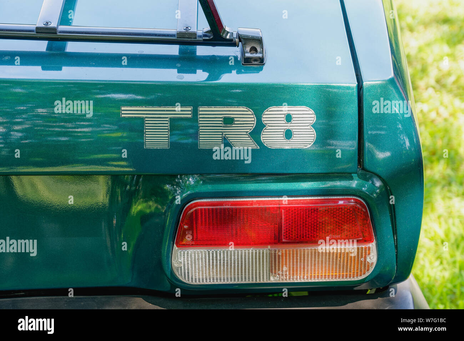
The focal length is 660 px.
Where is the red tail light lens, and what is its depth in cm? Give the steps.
Pixel: (274, 240)
Edge pixels: (175, 243), (373, 237)
Size in pixels = sqrt((373 - 175)^2 + (243 - 237)^2) = 198 px
Real size ≈ 31.0 cm
Distance = focal length * real size / size in pixels = 660 * 31.0 / 198 = 103.3 cm
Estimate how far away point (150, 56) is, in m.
1.045
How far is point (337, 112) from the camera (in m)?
1.003
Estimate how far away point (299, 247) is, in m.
1.036
